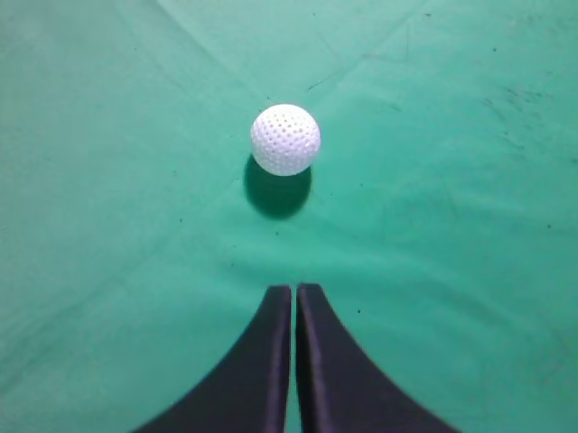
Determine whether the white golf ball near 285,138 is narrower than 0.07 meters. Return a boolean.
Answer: True
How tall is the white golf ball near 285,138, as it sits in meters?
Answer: ~0.041 meters.
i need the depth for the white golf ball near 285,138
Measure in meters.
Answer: ~0.231 meters.
